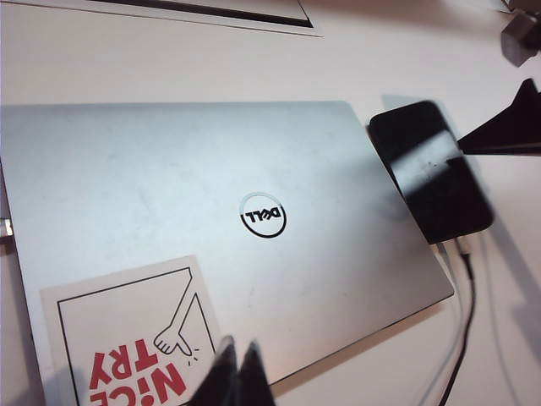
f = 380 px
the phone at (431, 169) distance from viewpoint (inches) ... 17.2
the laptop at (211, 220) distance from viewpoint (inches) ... 11.1
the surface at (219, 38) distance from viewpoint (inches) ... 16.5
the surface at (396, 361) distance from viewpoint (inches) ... 12.4
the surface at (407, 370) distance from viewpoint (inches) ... 12.3
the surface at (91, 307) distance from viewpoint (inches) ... 8.7
